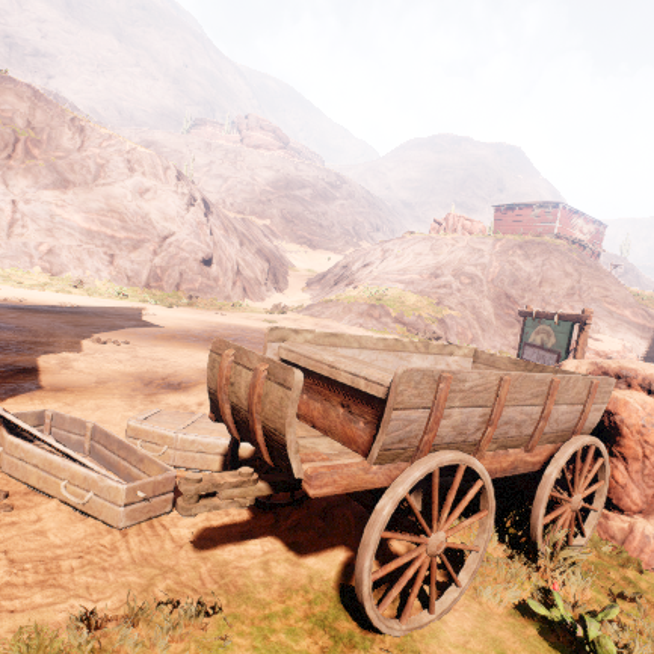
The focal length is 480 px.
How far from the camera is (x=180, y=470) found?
4890mm

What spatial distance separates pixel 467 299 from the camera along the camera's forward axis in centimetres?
2934

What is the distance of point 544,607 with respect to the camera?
3059 mm

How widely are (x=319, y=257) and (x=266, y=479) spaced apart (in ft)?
174

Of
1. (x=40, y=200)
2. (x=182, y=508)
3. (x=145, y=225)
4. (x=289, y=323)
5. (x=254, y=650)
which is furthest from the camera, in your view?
(x=145, y=225)

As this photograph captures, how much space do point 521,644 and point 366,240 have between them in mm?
64611

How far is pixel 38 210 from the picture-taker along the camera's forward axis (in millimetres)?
28351

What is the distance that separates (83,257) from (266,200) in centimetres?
3856

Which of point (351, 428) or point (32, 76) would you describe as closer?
point (351, 428)

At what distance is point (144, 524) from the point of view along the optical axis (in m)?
3.81

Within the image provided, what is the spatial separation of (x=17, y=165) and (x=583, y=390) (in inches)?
1343

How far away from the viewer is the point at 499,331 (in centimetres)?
2746

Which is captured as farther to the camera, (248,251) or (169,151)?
(169,151)

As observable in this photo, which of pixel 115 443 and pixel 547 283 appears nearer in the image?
pixel 115 443

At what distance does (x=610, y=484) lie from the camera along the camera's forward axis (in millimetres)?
4415

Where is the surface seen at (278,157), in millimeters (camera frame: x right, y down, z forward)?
(-6490, -23909, 69932)

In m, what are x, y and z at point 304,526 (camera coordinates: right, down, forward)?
(-0.18, 1.70, 4.10)

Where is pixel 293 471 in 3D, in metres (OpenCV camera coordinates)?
(-0.17, 0.79, 2.65)

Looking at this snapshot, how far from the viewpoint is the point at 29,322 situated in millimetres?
12873

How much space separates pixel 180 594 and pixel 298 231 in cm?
6068

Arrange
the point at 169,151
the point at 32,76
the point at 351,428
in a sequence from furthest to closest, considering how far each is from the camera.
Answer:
the point at 32,76
the point at 169,151
the point at 351,428

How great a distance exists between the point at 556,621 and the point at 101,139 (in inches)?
1513

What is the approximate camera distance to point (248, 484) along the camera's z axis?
308 cm
